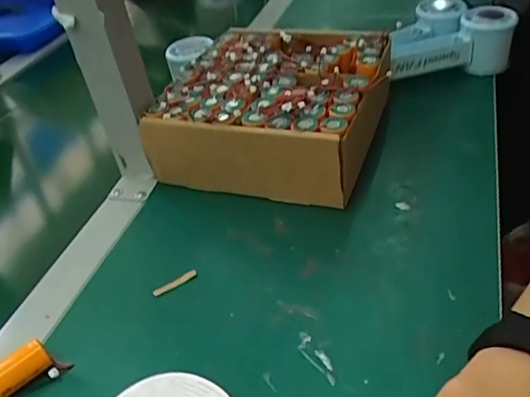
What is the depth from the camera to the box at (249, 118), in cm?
51.5
